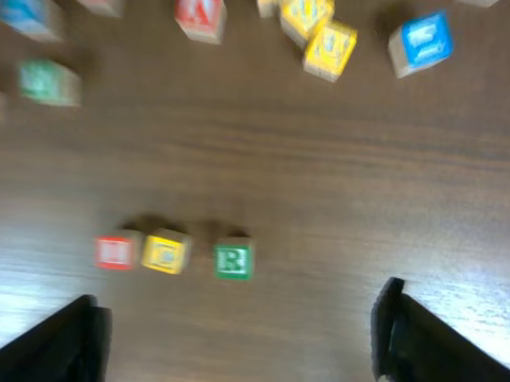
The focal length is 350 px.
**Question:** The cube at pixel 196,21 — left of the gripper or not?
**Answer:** yep

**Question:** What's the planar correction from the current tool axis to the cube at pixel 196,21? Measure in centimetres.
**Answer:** In the gripper frame, pointing the fingers straight at the cube at pixel 196,21 calls for a shift of 2.3 cm to the left and 8.0 cm up.

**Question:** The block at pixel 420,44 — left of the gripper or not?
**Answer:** nope

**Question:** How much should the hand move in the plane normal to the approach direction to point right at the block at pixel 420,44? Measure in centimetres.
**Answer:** The gripper should go 14.9 cm to the right and 6.4 cm up.

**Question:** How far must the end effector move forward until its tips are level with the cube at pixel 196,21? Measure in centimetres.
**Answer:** 24.2 cm from the fingertips.

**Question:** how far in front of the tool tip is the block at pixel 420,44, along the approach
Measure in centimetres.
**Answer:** Estimated 21.1 cm.

